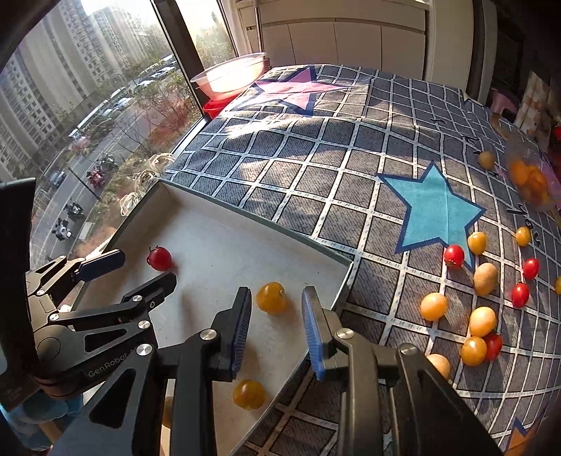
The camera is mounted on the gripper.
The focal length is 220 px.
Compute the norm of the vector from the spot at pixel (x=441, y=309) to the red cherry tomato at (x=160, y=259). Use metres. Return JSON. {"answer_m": 0.229}
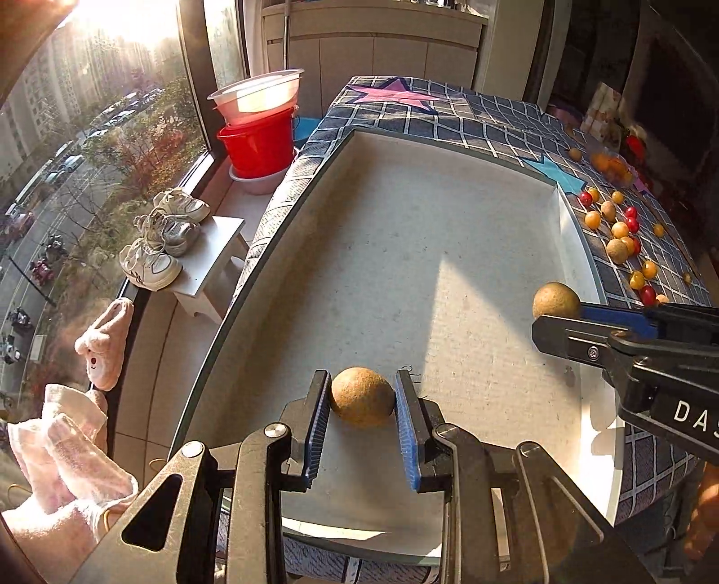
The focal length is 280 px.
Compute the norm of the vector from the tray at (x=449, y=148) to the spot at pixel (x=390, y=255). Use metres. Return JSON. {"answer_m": 0.137}
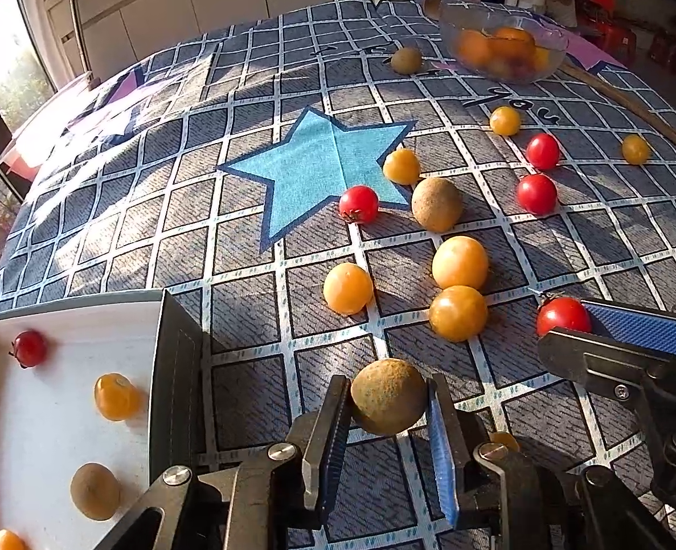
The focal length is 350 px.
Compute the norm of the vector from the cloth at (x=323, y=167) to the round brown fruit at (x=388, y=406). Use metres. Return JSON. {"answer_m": 0.153}
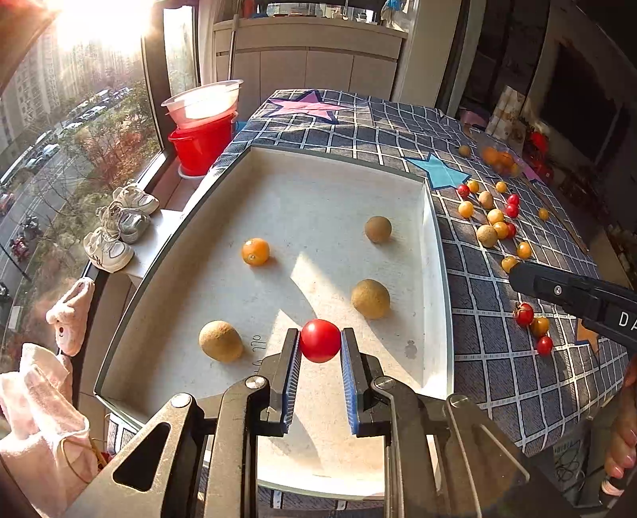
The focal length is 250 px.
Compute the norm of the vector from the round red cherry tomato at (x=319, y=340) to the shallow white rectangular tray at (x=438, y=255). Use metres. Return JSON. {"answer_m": 0.129}
